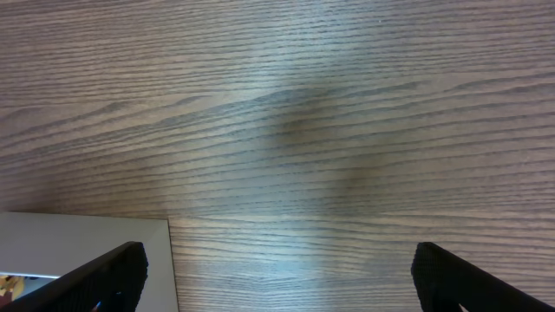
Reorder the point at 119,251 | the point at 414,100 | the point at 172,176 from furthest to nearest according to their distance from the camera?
the point at 172,176
the point at 414,100
the point at 119,251

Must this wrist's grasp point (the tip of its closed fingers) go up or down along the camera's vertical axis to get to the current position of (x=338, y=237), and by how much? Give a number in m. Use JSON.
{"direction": "down", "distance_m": 0.046}

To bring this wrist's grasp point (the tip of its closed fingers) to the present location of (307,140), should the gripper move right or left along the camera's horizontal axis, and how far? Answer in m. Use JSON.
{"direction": "right", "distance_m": 0.029}

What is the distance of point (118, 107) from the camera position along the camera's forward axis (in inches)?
10.41

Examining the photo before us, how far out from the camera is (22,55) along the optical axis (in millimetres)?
261

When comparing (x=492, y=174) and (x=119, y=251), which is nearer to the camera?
(x=119, y=251)

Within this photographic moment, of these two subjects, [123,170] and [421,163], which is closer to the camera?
[421,163]

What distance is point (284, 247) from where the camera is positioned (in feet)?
0.94

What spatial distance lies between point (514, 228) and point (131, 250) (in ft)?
1.03

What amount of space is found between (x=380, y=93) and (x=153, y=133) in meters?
0.21

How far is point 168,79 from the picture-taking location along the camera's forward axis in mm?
252

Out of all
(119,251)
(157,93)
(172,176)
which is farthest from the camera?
(172,176)

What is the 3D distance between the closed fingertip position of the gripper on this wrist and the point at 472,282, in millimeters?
55

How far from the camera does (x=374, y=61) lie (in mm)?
230

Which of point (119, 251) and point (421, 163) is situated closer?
point (119, 251)

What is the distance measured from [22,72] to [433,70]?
0.37 meters

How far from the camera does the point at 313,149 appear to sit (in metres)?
0.26

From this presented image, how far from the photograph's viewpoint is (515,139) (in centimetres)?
23.5

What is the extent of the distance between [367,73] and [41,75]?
0.30 meters

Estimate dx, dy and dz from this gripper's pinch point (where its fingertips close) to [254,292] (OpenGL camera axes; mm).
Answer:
(-22, -115, -210)

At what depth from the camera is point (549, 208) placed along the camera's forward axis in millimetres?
247

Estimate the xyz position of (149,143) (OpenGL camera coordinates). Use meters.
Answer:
(-0.121, 0.011, -0.271)

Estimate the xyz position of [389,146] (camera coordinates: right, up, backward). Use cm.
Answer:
(10.1, 0.7, -24.7)

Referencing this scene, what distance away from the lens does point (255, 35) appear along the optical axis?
23.5 cm

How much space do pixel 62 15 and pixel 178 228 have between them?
22.4 centimetres

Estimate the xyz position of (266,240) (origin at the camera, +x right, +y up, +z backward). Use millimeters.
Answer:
(-9, -87, -286)

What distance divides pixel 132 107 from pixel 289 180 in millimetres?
163
